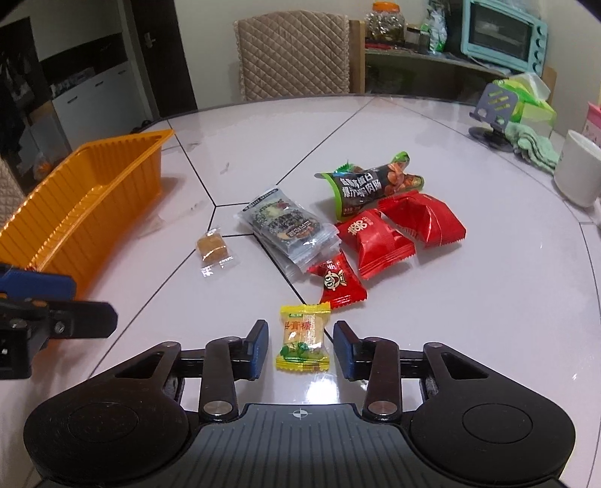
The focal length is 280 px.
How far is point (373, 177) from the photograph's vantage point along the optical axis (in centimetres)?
23.0

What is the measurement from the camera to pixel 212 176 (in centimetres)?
31.3

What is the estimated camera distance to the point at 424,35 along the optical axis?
0.694 meters

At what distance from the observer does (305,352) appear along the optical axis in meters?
0.158

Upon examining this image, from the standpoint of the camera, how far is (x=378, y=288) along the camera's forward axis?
0.196 metres

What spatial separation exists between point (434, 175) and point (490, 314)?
0.180 m

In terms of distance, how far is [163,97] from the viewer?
2458 mm

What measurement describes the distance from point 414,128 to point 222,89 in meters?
1.180

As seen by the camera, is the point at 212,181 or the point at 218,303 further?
the point at 212,181

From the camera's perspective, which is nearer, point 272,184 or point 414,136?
point 272,184

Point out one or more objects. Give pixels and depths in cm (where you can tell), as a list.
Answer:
- clear-wrapped brown cube [212, 246]
- phone stand [496, 109]: 30.4 cm
- green-black sausage pack [372, 184]: 22.9 cm
- small red candy [340, 282]: 18.2 cm
- yellow candy [303, 337]: 16.4 cm

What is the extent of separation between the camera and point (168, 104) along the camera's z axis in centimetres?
251.8

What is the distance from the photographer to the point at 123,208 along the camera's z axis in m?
0.239

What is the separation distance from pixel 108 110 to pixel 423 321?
113.72 inches

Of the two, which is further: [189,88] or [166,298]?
[189,88]

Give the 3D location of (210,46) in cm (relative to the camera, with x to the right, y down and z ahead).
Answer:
(-42.3, -100.1, 98.8)

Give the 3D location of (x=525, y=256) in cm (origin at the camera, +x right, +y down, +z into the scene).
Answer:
(21.0, -0.3, 20.0)

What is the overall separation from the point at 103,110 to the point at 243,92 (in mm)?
1880
